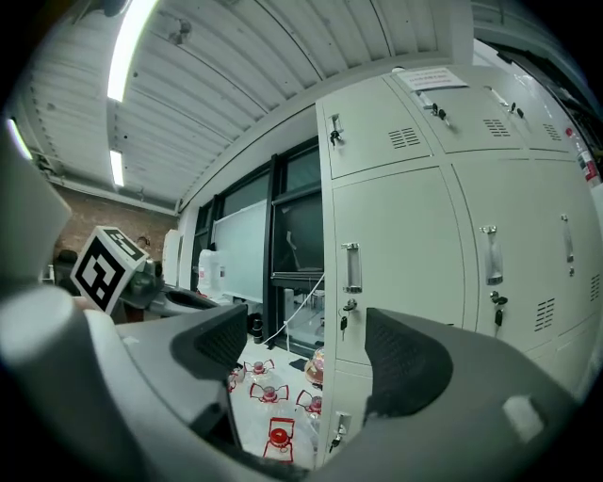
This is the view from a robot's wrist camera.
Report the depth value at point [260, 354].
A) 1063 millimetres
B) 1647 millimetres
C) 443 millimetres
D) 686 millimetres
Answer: A) 1063 millimetres
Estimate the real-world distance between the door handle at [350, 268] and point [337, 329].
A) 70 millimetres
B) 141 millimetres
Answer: B) 141 millimetres
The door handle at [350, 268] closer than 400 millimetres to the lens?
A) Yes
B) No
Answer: A) Yes
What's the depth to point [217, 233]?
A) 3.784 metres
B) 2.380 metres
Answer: B) 2.380 metres
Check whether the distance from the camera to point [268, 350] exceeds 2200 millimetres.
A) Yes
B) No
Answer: B) No
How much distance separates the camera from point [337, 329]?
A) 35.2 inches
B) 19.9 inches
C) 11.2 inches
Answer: C) 11.2 inches
